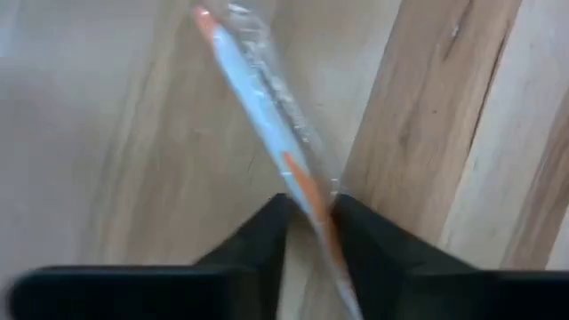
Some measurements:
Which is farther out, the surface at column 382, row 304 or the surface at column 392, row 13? The surface at column 392, row 13.
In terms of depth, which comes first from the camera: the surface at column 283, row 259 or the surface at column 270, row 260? The surface at column 270, row 260.
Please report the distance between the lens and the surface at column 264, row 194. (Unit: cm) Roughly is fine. Approx. 10 centimeters.
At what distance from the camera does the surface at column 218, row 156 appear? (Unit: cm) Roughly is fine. Approx. 10 centimeters.
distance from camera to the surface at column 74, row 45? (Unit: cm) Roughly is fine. Approx. 10 centimeters.
